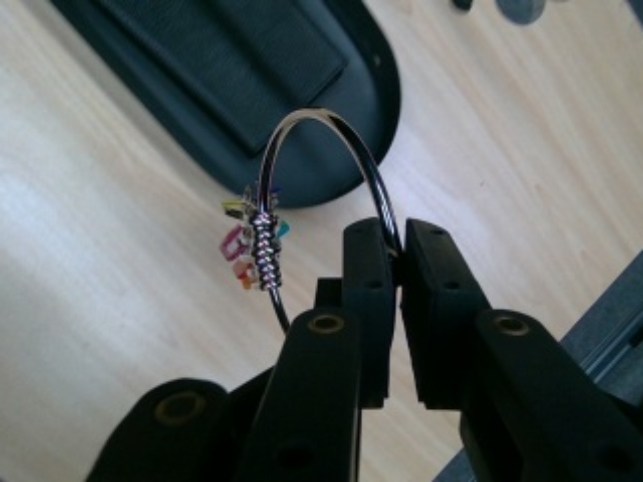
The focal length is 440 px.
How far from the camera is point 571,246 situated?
0.369 metres

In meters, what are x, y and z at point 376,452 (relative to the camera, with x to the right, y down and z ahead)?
(0.045, 0.170, 0.347)

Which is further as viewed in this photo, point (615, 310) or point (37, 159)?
point (615, 310)

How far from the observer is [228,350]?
0.320 m

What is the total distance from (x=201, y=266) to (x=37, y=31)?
177 millimetres

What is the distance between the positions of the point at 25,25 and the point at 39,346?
7.96 inches

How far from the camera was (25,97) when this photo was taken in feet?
0.938

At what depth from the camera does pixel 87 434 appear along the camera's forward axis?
0.307 meters

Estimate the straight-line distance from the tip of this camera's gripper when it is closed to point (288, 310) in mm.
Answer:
224

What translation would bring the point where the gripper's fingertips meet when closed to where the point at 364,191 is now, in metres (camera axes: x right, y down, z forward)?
(0.015, -0.044, 0.219)

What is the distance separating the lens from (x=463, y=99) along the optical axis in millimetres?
340

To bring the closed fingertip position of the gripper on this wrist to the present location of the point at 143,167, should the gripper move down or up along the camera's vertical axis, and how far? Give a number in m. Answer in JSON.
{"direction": "up", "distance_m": 0.055}

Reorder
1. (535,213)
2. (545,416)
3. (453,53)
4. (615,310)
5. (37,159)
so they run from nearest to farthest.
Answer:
1. (545,416)
2. (37,159)
3. (453,53)
4. (535,213)
5. (615,310)

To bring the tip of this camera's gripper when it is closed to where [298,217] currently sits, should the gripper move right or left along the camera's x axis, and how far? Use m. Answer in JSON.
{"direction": "left", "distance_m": 0.034}

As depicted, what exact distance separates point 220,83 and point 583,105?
0.993 feet

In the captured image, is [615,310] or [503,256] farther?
[615,310]

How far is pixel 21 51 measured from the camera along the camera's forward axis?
283 mm

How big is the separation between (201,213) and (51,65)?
0.421ft

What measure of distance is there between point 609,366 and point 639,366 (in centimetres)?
10.8

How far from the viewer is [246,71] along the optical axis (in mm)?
305

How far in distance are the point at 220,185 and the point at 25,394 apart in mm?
185

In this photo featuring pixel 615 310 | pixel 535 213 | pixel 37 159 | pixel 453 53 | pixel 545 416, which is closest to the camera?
pixel 545 416

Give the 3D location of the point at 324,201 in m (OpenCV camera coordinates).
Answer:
(0.003, -0.028, 0.319)

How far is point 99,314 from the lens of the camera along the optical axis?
0.992ft

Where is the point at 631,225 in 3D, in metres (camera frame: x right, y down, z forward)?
(0.287, -0.014, 0.380)

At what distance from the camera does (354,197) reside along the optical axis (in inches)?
12.96
